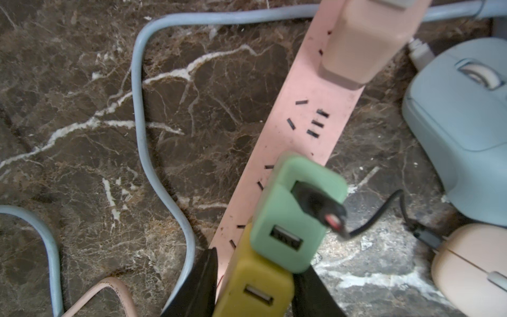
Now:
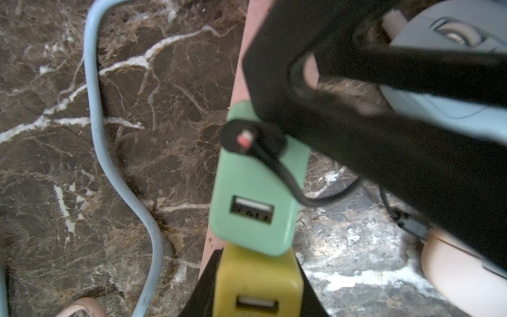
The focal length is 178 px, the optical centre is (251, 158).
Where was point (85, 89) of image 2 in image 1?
[131, 96]
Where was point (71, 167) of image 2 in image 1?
[118, 163]
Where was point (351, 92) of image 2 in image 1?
[375, 114]
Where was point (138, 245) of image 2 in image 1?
[175, 235]
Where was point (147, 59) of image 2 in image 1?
[189, 72]
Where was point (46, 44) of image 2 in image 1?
[98, 53]
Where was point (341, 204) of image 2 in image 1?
[358, 213]
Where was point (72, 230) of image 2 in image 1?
[117, 218]
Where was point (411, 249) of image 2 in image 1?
[419, 258]
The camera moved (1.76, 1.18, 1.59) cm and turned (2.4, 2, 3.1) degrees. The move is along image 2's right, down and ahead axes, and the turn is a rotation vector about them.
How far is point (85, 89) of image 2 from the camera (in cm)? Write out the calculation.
In image 1: (131, 96)
Lens distortion: small
Corrected for the turn = (131, 96) rotated by (-2.4, -2, -3.1) degrees = (120, 110)
Parallax in x = 120 − 85 = 35 px
Pixels from centre = 120 − 251 = -131 px
Depth = (focal length × move right − pixels from centre × move ahead) ÷ parallax = (178 × 1.76 − (-131) × 1.59) ÷ 35 = (313.28 − (-208.29)) ÷ 35 = 521.57 ÷ 35 = 14.9 cm
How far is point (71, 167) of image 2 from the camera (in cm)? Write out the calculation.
In image 1: (118, 163)
Lens distortion: small
Corrected for the turn = (118, 163) rotated by (-2.4, -2, -3.1) degrees = (108, 178)
Parallax in x = 108 − 71 = 37 px
Pixels from centre = 108 − 251 = -143 px
Depth = (focal length × move right − pixels from centre × move ahead) ÷ parallax = (178 × 1.76 − (-143) × 1.59) ÷ 37 = (313.28 − (-227.37)) ÷ 37 = 540.65 ÷ 37 = 14.6 cm
